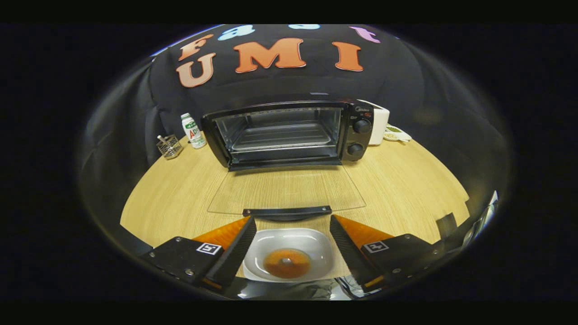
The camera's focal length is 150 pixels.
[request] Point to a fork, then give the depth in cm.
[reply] I can't answer that: there isn't a fork in the photo.
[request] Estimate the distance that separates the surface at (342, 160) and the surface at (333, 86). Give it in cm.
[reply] 63.0cm
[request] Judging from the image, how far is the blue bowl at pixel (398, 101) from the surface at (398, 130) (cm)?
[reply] This image doesn't seem to have a blue bowl in it.
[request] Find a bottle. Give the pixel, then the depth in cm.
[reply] (193, 131), 50.8cm
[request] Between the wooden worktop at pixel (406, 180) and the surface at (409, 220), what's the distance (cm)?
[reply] 13.8cm
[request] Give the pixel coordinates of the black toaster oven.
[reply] (289, 133)
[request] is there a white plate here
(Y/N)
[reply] Y
